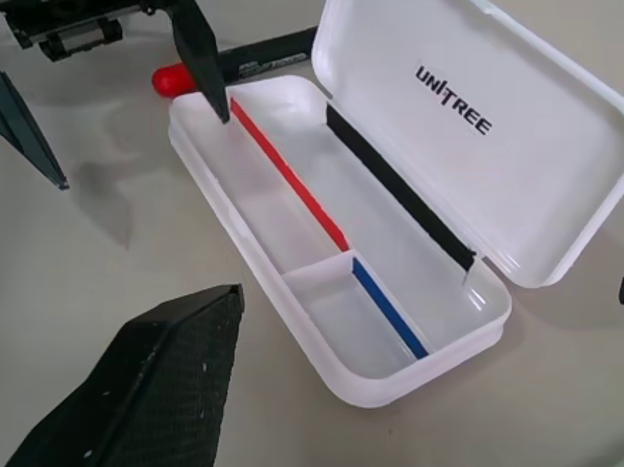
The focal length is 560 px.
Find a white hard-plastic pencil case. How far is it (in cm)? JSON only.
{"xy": [368, 278], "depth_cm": 23.5}
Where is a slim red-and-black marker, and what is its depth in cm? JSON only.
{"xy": [235, 58], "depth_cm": 33.0}
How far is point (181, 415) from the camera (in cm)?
7.2
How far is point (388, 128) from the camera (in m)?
0.28
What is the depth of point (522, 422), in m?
0.21
